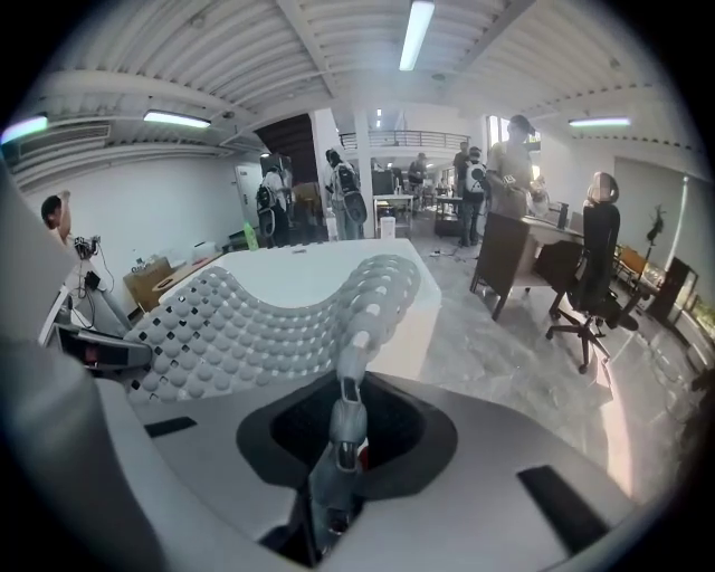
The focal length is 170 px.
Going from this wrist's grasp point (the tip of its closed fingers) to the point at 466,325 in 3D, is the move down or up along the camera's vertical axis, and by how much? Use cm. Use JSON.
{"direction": "down", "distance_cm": 20.6}

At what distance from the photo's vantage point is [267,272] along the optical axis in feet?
2.77

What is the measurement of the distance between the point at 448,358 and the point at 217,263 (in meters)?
1.74

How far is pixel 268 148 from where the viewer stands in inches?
121.16

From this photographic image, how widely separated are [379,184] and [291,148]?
2376mm

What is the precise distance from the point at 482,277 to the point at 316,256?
1.34m

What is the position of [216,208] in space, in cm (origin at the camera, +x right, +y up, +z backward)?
(-340.9, 200.5, -322.1)

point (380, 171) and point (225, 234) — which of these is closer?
point (380, 171)

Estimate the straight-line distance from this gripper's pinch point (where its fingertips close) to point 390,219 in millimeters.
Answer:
1008

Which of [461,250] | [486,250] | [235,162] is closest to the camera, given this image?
[486,250]

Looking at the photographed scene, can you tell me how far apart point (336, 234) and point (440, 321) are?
0.96 meters

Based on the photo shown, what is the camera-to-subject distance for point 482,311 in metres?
1.19

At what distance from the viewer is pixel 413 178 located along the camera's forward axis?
3607 mm

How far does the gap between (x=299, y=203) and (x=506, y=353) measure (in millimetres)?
3622

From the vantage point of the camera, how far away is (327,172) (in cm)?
319.2

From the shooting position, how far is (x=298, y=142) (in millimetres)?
3052

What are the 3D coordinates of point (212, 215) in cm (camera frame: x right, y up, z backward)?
(-340.9, 179.7, -315.0)

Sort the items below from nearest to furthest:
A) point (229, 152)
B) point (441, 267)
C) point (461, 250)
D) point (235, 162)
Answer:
point (441, 267) < point (461, 250) < point (229, 152) < point (235, 162)

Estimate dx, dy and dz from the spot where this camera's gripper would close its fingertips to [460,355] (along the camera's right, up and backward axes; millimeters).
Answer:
(640, -342, -775)

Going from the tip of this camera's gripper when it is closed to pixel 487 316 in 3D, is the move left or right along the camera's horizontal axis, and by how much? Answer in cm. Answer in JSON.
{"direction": "right", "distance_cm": 105.1}

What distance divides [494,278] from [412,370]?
3.451 ft

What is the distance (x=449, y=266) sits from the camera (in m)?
1.95

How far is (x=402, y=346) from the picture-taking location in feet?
1.78

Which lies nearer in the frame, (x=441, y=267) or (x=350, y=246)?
(x=350, y=246)

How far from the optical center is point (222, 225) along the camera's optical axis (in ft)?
11.49

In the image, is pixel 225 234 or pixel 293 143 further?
pixel 225 234

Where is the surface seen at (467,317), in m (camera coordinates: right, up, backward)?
(0.863, -0.215, -1.152)
